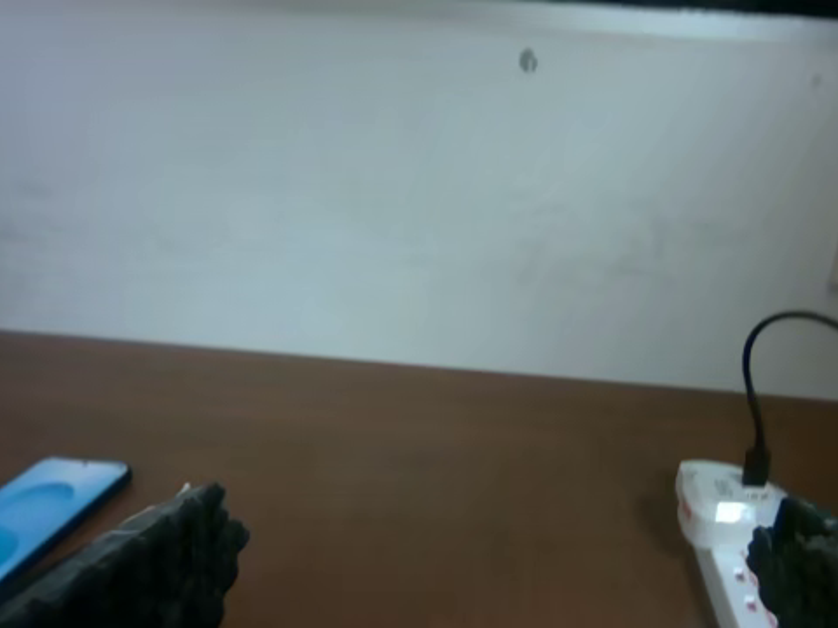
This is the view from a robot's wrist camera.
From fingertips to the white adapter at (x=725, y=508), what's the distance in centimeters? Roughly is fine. 32 centimeters
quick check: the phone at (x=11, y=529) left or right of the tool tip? Left
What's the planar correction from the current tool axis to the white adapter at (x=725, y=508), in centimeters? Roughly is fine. Right: 14 centimeters and down: 20 centimeters
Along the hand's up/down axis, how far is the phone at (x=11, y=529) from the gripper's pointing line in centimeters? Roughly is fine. Down: 21 centimeters
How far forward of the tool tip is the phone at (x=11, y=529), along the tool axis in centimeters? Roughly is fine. 20 centimeters
